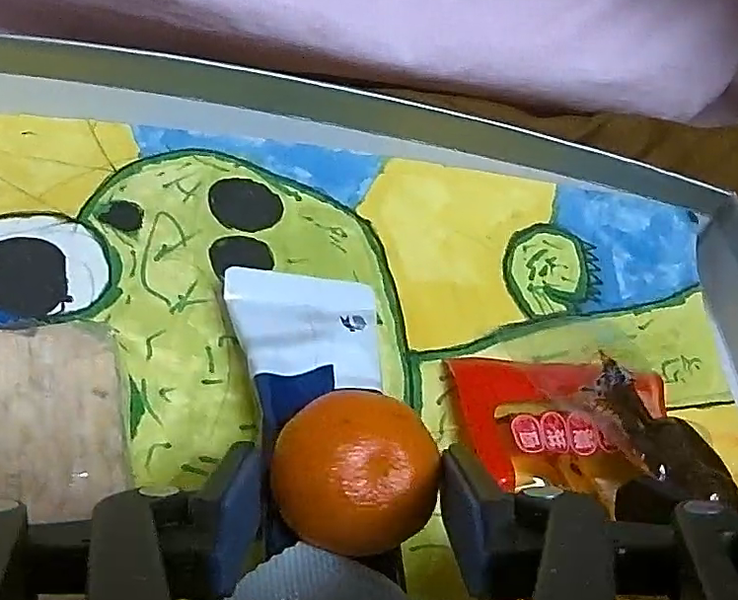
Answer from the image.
Please tell me the depth of pixel (317, 24) as seen from the camera.
28 cm

Which one is farther, camera-wise: pixel (400, 123) or pixel (527, 121)?
pixel (527, 121)

What's the camera's distance to pixel (374, 530)?
14 cm

Say which is more distant from the camera: pixel (580, 581) or pixel (266, 211).
pixel (266, 211)

If you measured straight from pixel (580, 581) to pixel (317, 24) with a ruler, what would you get?
25 cm

What's the z-distance of pixel (87, 13) from the camera?
25 cm

Next, the distance between pixel (87, 13) and pixel (527, 121).
19 cm

